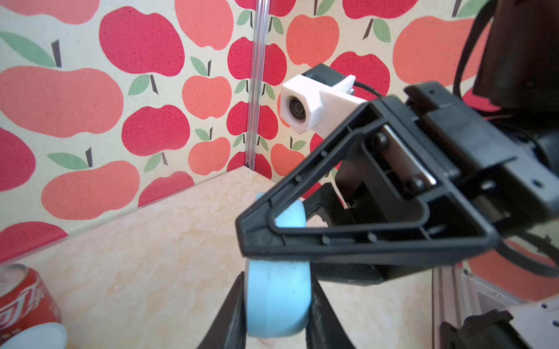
[INFO] depth at the light blue case located at column 278, row 302: 73 mm
